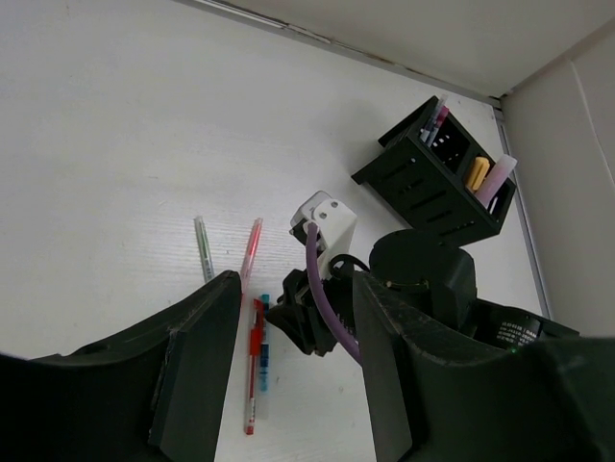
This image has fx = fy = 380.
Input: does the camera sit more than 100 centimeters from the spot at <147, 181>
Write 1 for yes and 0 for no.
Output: 0
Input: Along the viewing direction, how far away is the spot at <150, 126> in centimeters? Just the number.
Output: 45.6
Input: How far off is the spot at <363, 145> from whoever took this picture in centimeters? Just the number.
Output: 61.4
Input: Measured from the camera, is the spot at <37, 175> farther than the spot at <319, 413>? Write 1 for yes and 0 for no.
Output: 0
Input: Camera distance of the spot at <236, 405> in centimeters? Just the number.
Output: 41.6
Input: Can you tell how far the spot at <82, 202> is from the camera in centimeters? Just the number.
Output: 39.8
